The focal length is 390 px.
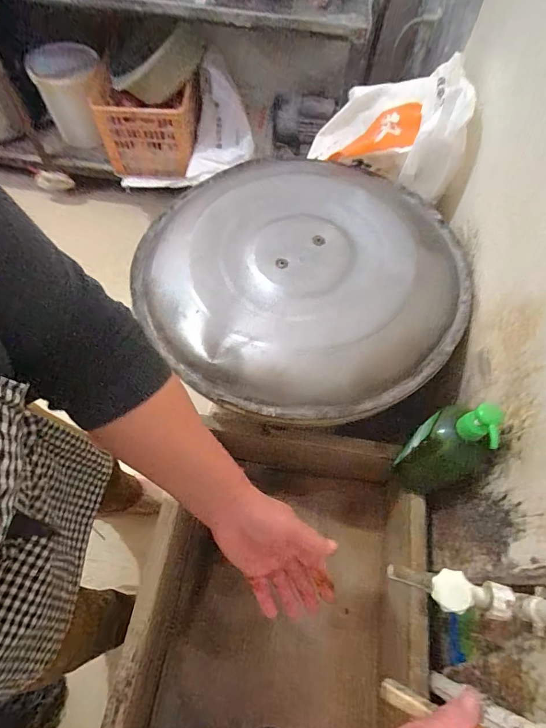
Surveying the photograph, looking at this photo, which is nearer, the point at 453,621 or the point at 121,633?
the point at 453,621

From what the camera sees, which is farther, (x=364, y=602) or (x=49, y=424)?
(x=364, y=602)

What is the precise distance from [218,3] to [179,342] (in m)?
1.085

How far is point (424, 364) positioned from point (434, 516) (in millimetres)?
275

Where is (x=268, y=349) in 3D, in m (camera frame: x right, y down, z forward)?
(-0.006, -0.024, 0.659)

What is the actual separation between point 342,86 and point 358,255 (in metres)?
1.099

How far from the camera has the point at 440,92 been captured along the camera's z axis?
808mm

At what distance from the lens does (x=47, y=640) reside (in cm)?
54.3

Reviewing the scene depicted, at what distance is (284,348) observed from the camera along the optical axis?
66.4 cm

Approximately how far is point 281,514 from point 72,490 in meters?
0.433

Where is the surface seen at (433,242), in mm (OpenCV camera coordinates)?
(317, -239, 771)

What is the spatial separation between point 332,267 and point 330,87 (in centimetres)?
117.5

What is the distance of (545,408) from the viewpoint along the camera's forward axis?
462 millimetres

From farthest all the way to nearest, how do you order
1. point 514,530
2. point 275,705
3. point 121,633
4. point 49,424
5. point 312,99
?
point 312,99 → point 121,633 → point 275,705 → point 49,424 → point 514,530

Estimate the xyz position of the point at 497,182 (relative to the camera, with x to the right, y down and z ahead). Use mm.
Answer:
(459, -371, 798)

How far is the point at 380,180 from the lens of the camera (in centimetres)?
89.1

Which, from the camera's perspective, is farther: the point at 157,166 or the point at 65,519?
the point at 157,166

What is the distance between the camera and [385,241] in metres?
0.763

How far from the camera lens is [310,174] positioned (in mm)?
852

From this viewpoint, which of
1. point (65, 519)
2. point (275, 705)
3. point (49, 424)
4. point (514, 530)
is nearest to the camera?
point (514, 530)

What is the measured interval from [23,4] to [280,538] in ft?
5.917

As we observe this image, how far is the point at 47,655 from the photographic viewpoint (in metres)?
0.550

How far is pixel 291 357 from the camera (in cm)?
65.7
